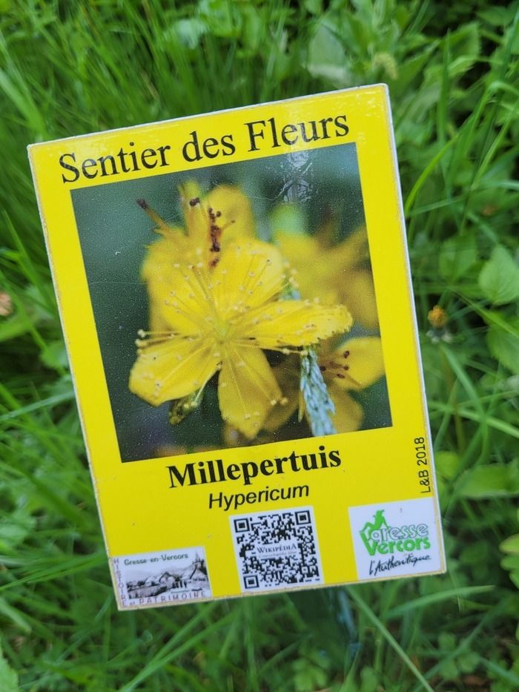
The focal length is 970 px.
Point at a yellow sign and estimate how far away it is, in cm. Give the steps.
Location: (245, 348)
Edges: (207, 114), (285, 585)
Size in the image = √((285 − 207)² + (585 − 114)²) = 477 px
True size ≈ 13.5 cm
Depth = focal length × true size ÷ size in the image = 970 × 13.5 ÷ 477 = 27.5 cm
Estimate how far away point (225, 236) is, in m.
0.272
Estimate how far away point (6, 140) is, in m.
0.317
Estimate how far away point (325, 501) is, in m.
0.275
